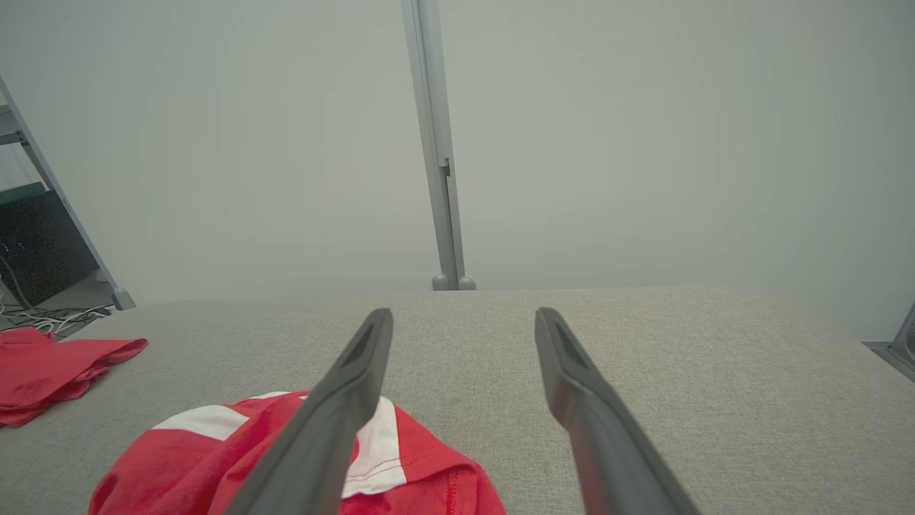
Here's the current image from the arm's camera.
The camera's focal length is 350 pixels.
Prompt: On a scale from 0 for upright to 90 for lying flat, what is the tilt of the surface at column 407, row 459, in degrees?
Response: 76

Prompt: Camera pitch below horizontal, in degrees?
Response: 21

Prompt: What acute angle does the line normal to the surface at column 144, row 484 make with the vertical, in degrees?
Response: 35

